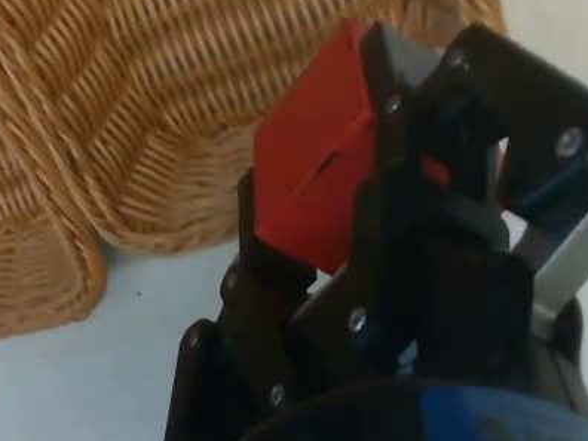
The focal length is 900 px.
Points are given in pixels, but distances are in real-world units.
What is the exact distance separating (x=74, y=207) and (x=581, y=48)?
9.15 inches

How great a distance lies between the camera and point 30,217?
480mm

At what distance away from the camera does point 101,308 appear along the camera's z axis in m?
0.521

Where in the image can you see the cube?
(308, 164)

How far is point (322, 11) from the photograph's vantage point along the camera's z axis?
1.296 ft

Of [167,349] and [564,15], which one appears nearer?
[564,15]

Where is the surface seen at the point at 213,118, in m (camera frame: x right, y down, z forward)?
(-0.038, -0.049, 0.428)

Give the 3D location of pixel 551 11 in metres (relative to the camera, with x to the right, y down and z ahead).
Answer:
(0.109, -0.089, 0.400)

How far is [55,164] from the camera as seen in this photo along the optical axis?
15.57 inches

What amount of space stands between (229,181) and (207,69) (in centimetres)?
5.3

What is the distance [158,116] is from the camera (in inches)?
17.02

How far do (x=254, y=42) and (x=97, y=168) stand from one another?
90mm

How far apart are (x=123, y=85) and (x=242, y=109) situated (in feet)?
0.185

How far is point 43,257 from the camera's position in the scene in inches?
18.34

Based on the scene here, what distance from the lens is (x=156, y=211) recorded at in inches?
16.32

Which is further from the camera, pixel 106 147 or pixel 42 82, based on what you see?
pixel 106 147

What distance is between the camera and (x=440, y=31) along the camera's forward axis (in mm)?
373

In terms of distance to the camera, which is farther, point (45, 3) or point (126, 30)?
point (126, 30)
